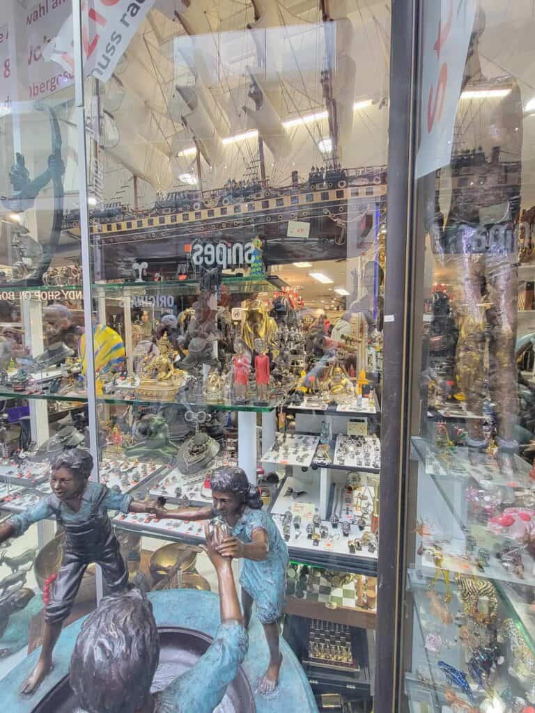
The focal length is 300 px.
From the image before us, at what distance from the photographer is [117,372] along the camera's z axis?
1322 millimetres

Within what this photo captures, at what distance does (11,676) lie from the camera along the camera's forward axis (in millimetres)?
612

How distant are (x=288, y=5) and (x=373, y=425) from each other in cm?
204

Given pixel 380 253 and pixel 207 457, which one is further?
pixel 207 457

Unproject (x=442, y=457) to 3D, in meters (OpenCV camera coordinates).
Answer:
(0.45, 0.26, 0.77)

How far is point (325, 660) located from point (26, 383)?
5.16 ft

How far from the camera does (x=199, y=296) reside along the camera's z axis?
4.25 ft

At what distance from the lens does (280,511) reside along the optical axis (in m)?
1.14

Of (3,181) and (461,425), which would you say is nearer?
(461,425)

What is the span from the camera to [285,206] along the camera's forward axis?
1268 millimetres

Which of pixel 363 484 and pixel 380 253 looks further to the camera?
pixel 363 484

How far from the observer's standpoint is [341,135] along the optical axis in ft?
4.74

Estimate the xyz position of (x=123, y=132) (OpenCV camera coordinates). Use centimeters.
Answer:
(-87, -136, 180)

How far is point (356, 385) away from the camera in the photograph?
1.37 m

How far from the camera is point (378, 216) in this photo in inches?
41.8

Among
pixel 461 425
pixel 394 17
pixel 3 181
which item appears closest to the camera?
pixel 394 17

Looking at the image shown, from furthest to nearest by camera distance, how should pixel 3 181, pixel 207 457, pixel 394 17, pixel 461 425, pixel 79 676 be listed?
pixel 3 181, pixel 207 457, pixel 461 425, pixel 394 17, pixel 79 676

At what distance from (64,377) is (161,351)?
46cm

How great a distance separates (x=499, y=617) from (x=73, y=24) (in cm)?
175

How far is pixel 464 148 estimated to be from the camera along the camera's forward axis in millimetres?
722

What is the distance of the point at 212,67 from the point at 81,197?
55.9 inches

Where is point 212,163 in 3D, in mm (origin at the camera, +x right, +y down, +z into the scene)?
(-356, -1242, 1907)

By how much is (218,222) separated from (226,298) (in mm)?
339
